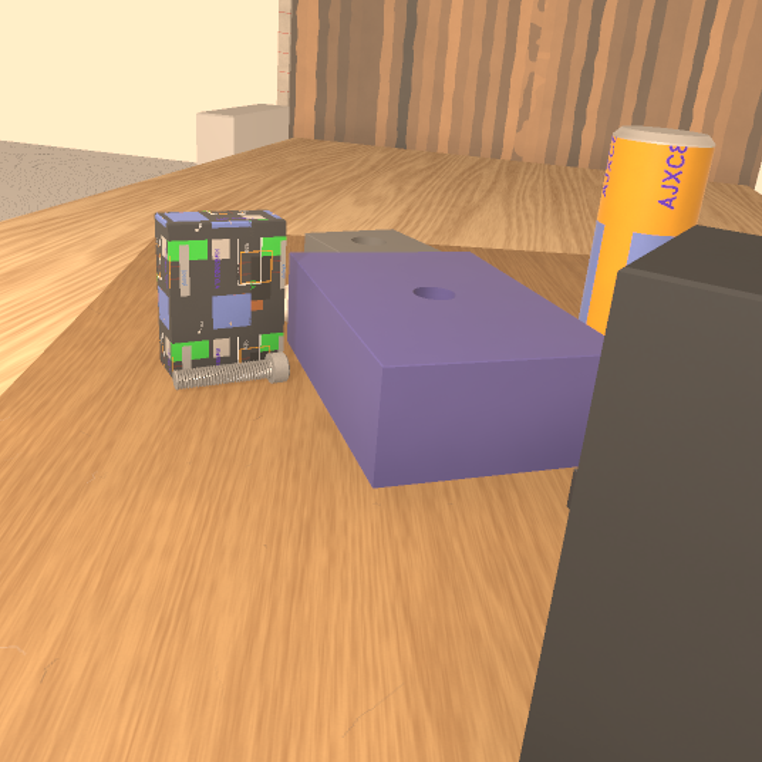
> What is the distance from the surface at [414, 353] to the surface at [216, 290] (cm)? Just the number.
12.8
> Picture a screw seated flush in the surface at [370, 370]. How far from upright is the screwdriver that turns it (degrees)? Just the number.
90
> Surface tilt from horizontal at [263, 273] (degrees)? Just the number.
90
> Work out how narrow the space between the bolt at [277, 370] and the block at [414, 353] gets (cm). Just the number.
1.2
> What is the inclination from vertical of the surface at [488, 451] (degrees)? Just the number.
0
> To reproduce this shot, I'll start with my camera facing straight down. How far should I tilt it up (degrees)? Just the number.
67
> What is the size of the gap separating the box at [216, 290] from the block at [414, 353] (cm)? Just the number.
1.0
